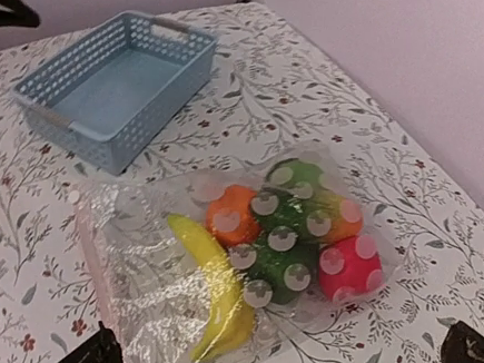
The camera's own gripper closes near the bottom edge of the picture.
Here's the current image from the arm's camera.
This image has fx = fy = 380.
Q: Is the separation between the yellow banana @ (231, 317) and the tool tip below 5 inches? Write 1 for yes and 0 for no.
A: 0
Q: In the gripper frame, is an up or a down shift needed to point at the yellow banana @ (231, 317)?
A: down
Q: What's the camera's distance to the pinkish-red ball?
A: approximately 14.1 inches
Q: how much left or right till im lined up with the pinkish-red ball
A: 2.8 inches right
